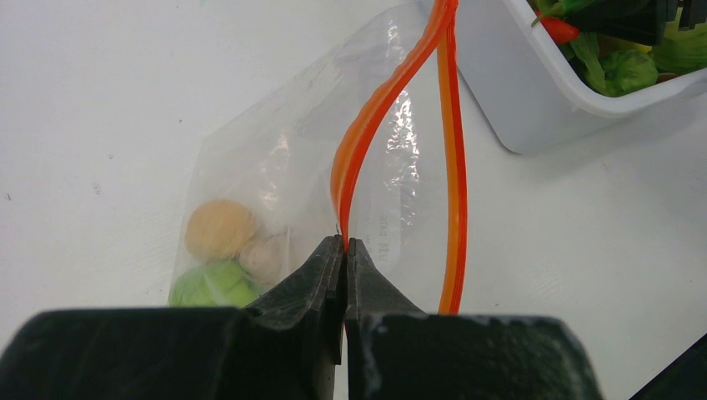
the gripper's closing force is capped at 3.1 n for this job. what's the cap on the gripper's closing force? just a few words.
3.1 n
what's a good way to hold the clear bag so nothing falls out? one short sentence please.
grip it near the orange edge and keep the opening facing up.
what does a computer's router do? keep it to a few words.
directs traffic between networks
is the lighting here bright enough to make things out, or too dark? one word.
bright
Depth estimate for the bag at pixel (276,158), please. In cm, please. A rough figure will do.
38
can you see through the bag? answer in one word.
yes
